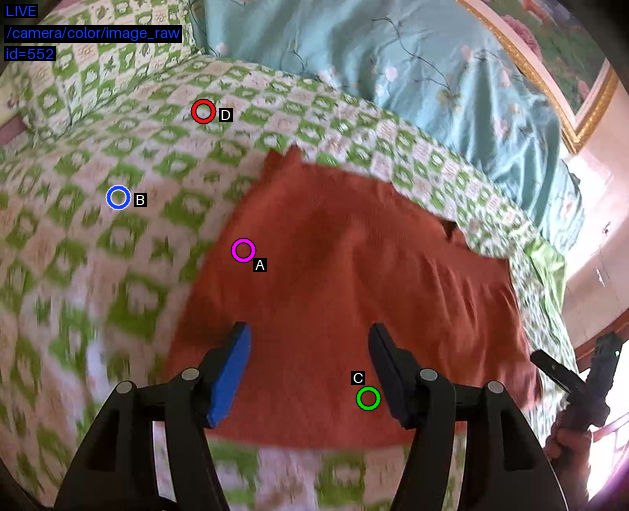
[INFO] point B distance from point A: 5 in
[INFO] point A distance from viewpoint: 6 in
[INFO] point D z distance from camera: 10 in
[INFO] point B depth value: 6 in
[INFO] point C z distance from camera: 6 in
